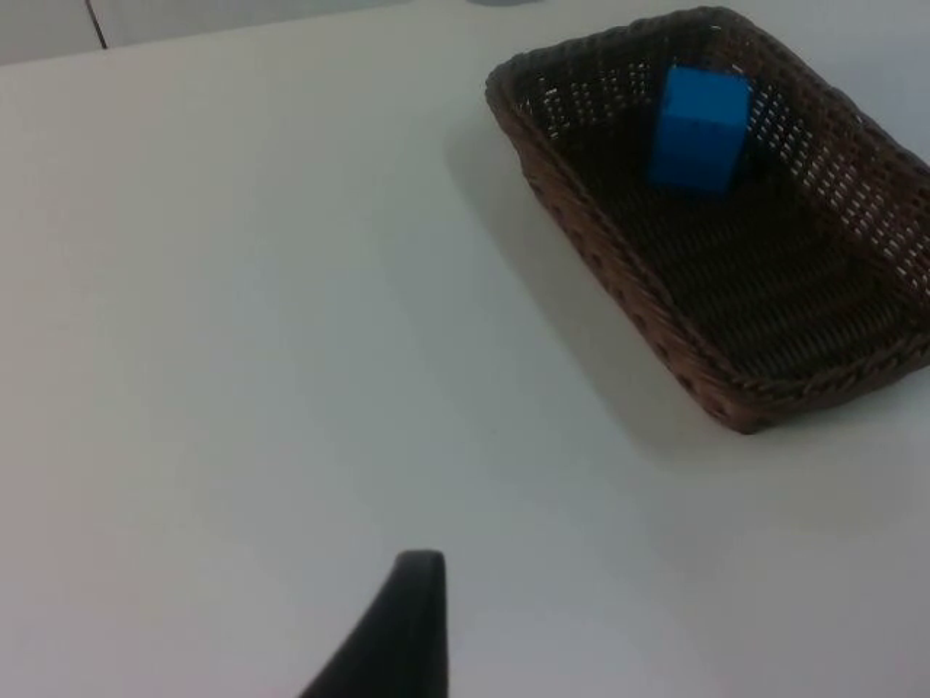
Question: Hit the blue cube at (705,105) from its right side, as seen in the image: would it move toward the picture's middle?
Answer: Yes

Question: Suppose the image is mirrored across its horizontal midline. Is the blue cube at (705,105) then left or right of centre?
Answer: Right

